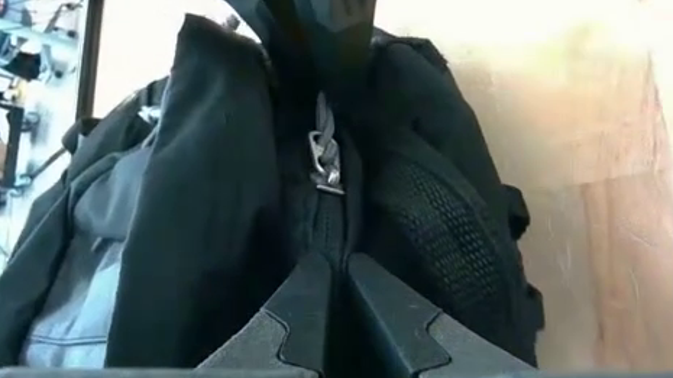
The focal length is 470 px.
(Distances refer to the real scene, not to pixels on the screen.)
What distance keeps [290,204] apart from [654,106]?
128 millimetres

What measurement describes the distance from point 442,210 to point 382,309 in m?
0.040

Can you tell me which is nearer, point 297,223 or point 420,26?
point 297,223

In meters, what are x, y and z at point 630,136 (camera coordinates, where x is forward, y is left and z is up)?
(0.166, -0.098, 0.018)

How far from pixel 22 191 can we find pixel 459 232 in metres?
4.568

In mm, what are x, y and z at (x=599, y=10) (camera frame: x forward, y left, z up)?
(178, -95, 65)

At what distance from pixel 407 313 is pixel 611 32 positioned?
0.498ft

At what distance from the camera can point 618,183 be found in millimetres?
167

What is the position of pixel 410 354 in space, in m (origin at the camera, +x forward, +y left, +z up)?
(0.064, -0.010, -0.022)

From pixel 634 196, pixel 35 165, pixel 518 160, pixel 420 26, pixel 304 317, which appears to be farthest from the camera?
pixel 35 165

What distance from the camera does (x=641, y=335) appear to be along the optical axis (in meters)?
0.156

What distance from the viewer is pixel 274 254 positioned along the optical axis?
0.113 metres

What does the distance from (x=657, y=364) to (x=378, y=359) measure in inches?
4.82

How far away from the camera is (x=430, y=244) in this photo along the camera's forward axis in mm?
108

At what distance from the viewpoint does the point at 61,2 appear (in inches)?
127.02

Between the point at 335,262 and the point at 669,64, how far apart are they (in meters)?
0.136

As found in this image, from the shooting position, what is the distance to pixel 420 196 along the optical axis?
0.112m

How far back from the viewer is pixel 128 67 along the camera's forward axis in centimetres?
52.7

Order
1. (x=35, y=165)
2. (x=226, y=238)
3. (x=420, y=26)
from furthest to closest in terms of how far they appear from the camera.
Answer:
(x=35, y=165) > (x=420, y=26) > (x=226, y=238)

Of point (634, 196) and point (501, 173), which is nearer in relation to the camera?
point (634, 196)

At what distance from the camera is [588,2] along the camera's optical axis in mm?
182

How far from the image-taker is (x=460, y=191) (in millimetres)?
112

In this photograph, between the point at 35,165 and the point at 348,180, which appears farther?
the point at 35,165
